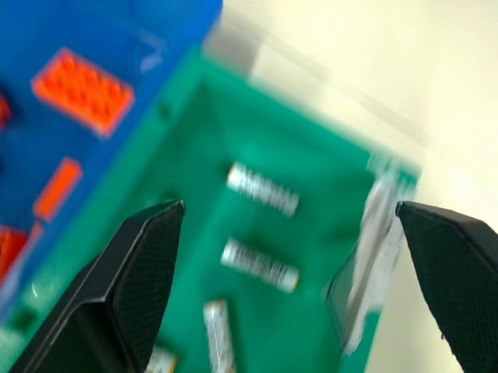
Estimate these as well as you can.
After turning this image a quarter turn counterclockwise, is the orange brick at (71, 85) below or above the battery at (237, 256)?
below
Someone behind the camera has a finger on the orange brick at (71, 85). Should I tell them to slide it left or right to reach the battery at (237, 256)?
right
